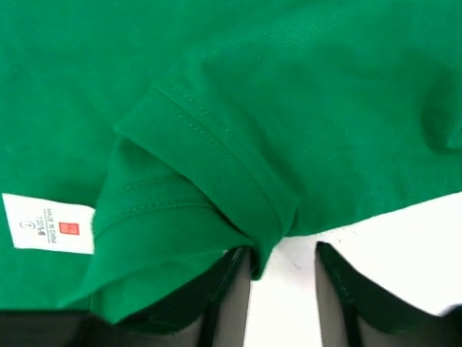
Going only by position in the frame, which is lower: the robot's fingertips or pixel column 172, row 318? pixel column 172, row 318
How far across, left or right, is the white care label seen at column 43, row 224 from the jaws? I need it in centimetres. left 11 cm
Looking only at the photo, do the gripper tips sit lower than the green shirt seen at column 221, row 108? yes
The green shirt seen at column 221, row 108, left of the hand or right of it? left
